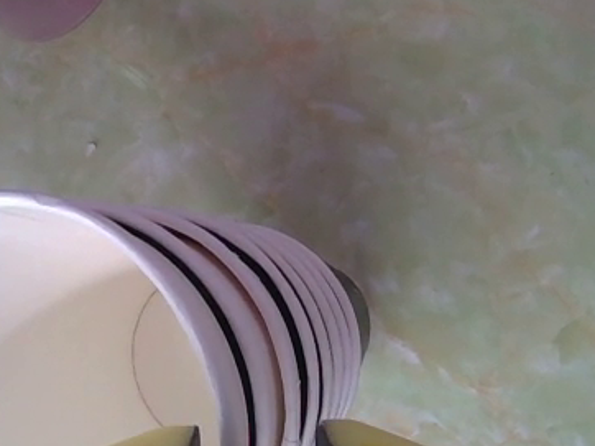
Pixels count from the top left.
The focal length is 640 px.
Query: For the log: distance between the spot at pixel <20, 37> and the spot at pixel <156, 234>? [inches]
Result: ~12.6 inches
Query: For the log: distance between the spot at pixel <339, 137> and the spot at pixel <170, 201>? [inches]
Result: ~4.0 inches
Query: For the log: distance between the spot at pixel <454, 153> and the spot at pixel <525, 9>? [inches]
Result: ~3.0 inches
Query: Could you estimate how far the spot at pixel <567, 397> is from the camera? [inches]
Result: ~11.7 inches
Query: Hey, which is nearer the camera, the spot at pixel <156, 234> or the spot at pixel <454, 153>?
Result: The spot at pixel <156, 234>
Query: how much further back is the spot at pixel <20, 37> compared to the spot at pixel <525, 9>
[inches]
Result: ~2.6 inches
